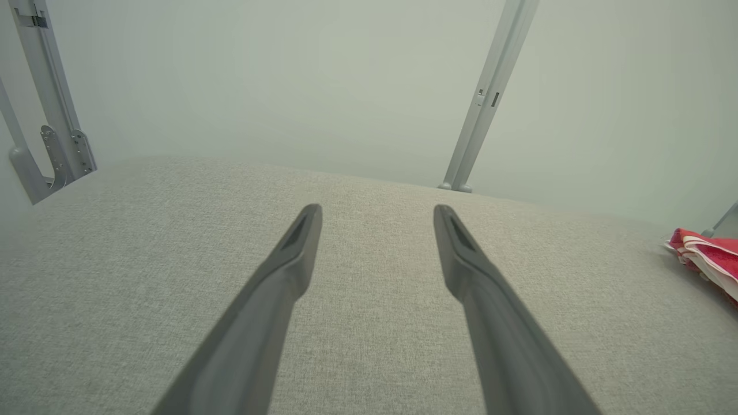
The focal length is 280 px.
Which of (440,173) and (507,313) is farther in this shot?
(440,173)

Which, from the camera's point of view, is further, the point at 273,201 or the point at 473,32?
the point at 473,32

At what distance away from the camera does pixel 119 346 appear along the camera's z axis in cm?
18.3

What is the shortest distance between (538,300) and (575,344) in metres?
0.047

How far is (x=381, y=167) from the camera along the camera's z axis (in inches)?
30.15

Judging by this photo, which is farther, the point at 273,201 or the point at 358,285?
the point at 273,201

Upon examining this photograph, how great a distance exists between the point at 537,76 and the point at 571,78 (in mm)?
89

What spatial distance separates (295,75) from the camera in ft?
2.108

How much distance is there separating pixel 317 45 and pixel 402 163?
350 millimetres

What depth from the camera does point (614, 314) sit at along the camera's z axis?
0.281 meters

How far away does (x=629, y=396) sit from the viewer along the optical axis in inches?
8.31

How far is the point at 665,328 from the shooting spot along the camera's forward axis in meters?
0.277

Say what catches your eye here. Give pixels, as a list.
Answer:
- garment (706,256)

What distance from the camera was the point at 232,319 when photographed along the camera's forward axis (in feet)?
0.203

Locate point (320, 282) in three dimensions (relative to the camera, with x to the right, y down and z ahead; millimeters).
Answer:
(-44, 77, 253)

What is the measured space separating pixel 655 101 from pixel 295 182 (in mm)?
939

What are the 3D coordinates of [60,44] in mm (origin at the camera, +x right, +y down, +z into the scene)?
(-689, -342, 580)

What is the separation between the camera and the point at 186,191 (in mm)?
343
